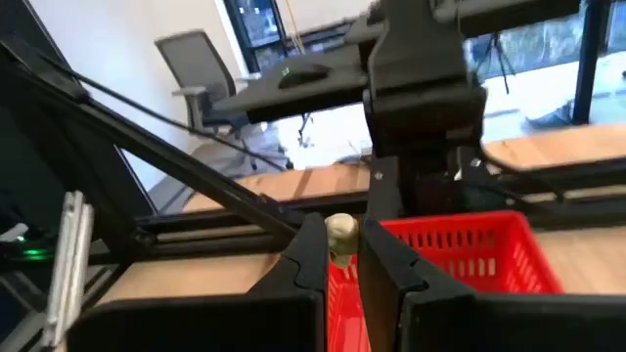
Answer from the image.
Depth of the pale grey trinket at (340, 233) from the viewer? Reply in plain English. 3.8in from the camera.
Depth of the spot at (393, 63) from the viewer? Reply in plain English. 9.0in from the camera.
Depth of the red tray at (460, 248) from the viewer? Reply in plain English. 9.3in from the camera.
Depth of the spot at (91, 256) from the viewer? Reply in plain English. 14.9in from the camera.
Depth of the spot at (503, 63) from the viewer? Reply in plain English. 112.6in from the camera.
Depth of the spot at (297, 267) from the viewer? Reply in plain English. 2.7in from the camera.
Depth of the spot at (103, 292) from the viewer? Reply in plain English. About 13.8in.
